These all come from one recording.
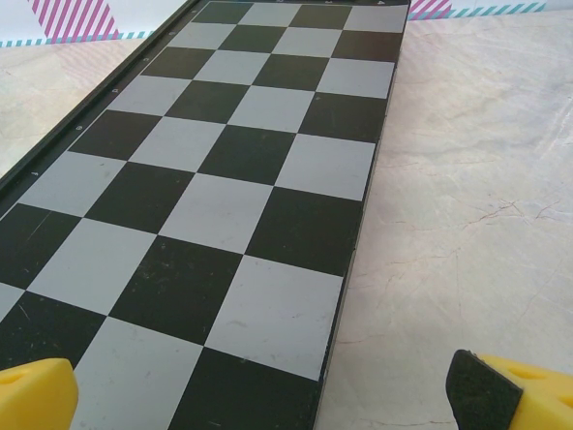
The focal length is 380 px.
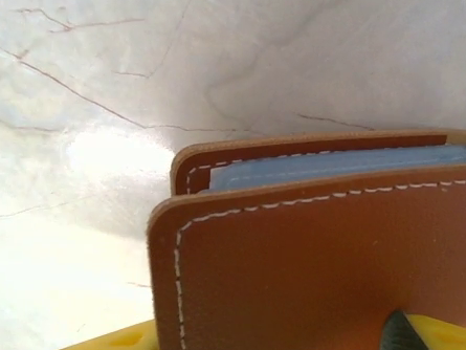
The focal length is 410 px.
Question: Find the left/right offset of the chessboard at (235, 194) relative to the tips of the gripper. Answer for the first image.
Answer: Roughly 0.5 inches to the left.

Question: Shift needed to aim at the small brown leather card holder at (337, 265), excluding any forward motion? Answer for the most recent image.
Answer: Correction is 0.4 inches to the right and 1.0 inches up.

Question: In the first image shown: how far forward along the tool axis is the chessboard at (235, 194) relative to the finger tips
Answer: Approx. 3.8 inches.

